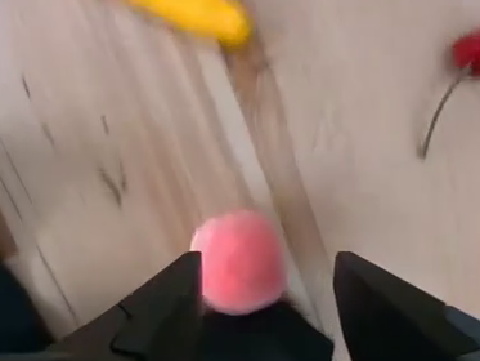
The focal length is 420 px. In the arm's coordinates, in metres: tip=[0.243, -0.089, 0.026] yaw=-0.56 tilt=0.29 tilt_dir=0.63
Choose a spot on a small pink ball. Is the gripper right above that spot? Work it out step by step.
Small pink ball: pixel (238, 262)
Spot straight below the gripper: (258, 251)
Gap right in the image ≈ -0.006 m
Gap up in the image ≈ -0.003 m
Image right, in the arm's axes = (cos(yaw), sin(yaw)) = (cos(-0.56), sin(-0.56)) = (0.847, -0.531)
Image up, in the arm's axes = (-sin(yaw), cos(yaw)) = (0.531, 0.847)
Move = gap right × image right + gap up × image up = -0.006 × (0.847, -0.531) + (-0.003) × (0.531, 0.847) = (-0.007, 0.001) m
Goal = tip + move = (0.243, -0.089) + (-0.007, 0.001) = (0.236, -0.088) m
Distance to move = √((-0.007)² + 0.001²) = 0.007 m
Lined up (within 0.02 m)? 0.007 < 0.02, so yes
